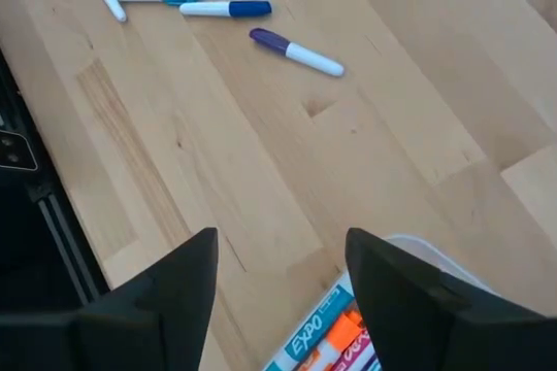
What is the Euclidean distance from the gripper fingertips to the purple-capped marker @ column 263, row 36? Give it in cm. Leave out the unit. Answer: 23.2
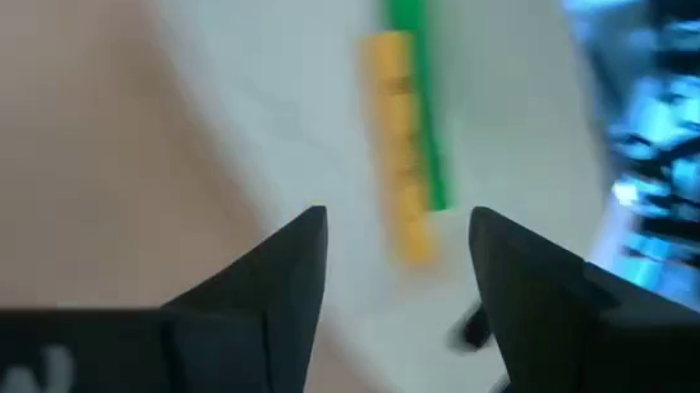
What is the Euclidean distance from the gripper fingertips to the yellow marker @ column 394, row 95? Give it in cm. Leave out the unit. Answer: 11.3
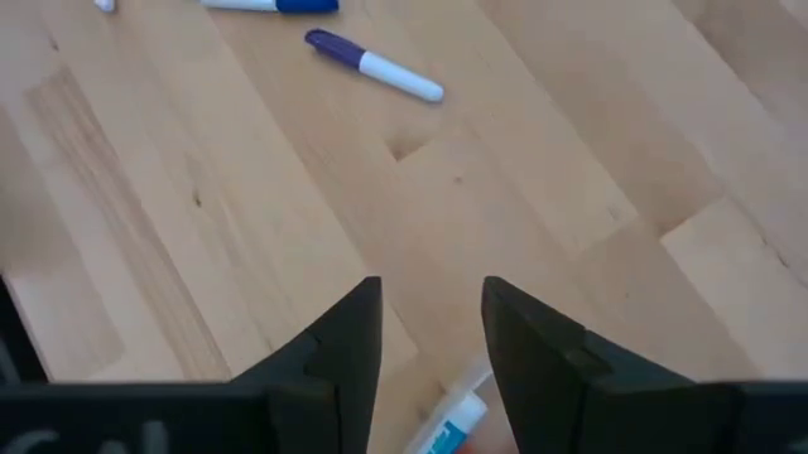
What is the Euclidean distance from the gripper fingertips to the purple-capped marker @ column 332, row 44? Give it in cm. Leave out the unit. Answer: 18.6
